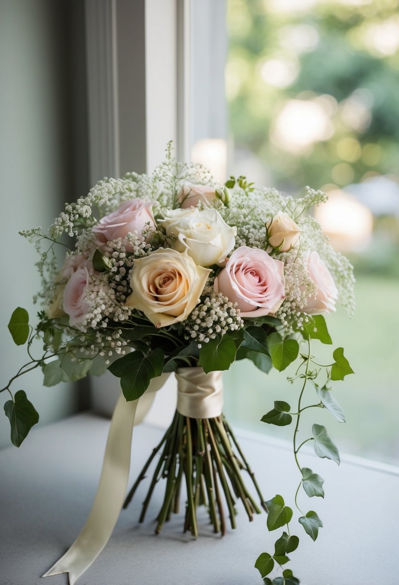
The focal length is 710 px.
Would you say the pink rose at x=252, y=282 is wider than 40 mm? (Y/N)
Y
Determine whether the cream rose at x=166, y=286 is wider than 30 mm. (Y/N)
Y
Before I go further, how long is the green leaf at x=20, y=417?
close to 50 mm
